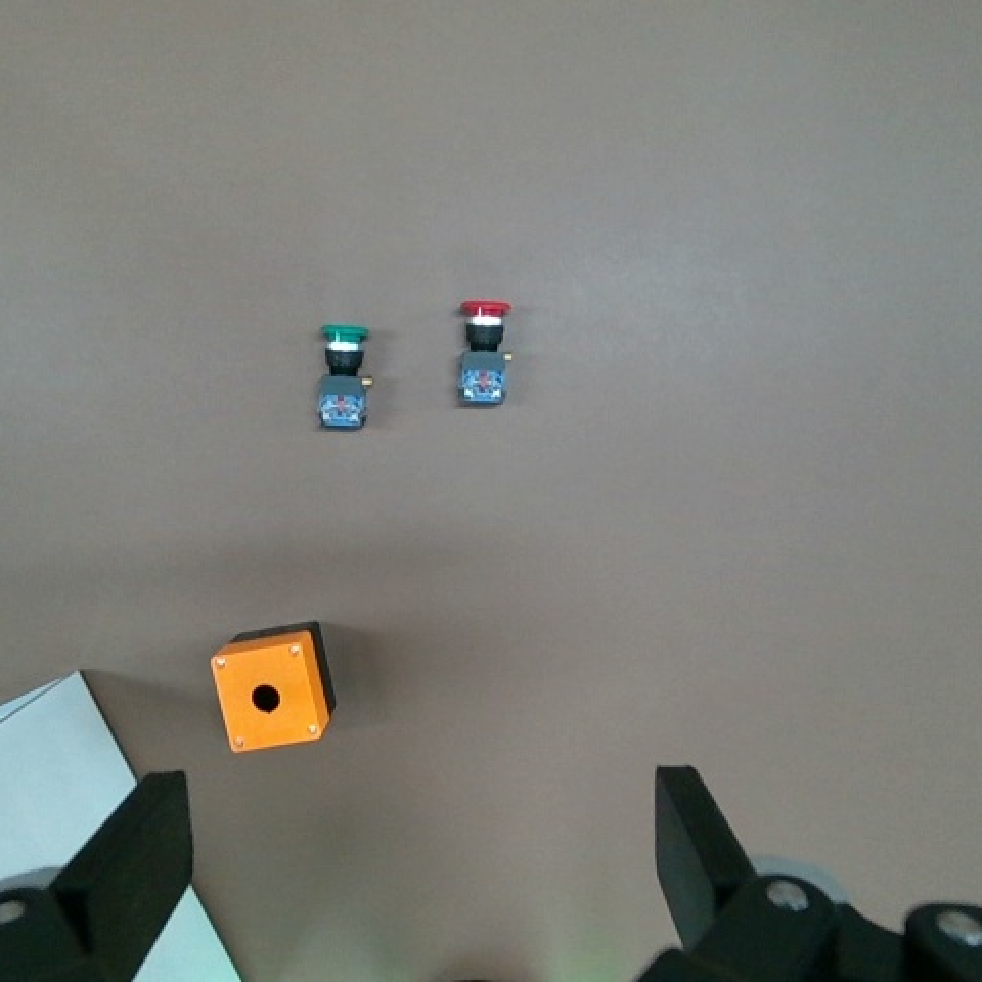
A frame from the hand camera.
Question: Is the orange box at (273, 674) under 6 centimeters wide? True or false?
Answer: False.

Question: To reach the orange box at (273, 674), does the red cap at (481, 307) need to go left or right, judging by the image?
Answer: Left.

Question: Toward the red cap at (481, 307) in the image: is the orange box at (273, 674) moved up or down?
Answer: Up.

